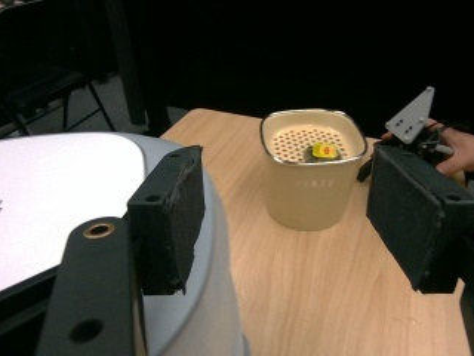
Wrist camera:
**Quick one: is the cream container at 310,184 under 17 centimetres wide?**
yep

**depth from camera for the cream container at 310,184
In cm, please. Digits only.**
41.7

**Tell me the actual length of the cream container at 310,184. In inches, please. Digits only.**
7.3

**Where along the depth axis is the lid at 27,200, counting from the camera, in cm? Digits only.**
16.7

